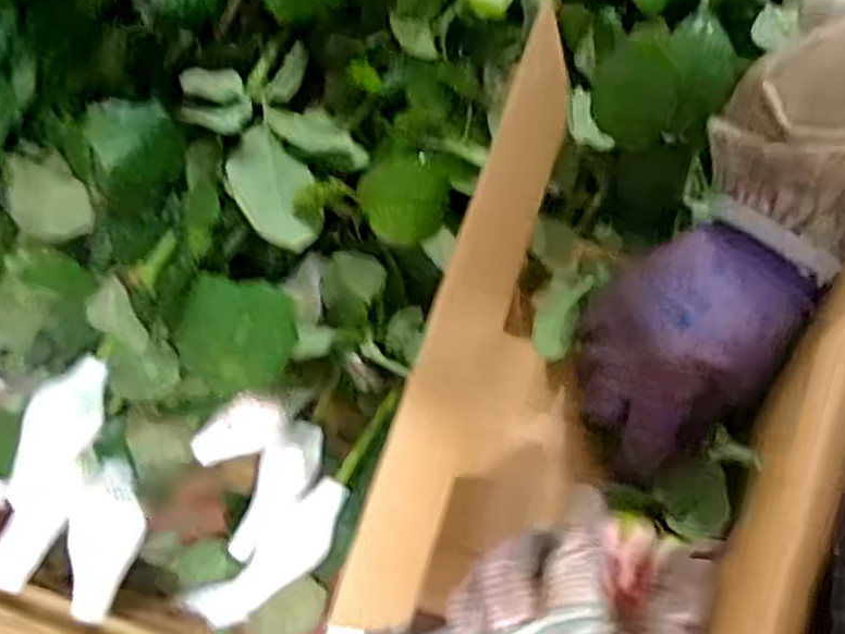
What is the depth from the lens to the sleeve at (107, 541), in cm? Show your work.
Opposite edges: (105, 459), (104, 621)
Actual size across the line of sight ≈ 8.4 cm
Size in pixels = √((105 - 104)² + (621 - 459)²) = 162 px
Focal length ≈ 720 px
Depth = focal length × actual size / size in pixels = 720 × 8.4 / 162 = 37.3 cm
